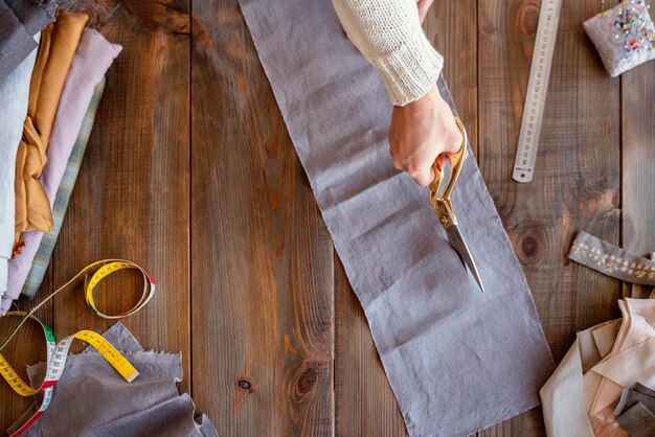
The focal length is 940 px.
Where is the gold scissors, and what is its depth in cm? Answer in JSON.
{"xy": [447, 203], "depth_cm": 128.1}
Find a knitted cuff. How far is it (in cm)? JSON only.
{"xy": [409, 69], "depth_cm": 109.4}
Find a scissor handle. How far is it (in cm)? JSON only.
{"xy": [453, 163], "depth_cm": 121.8}
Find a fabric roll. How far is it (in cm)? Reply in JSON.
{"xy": [44, 120], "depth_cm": 129.8}
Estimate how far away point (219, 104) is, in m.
1.398
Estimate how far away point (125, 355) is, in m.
1.374
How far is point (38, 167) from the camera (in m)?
1.289
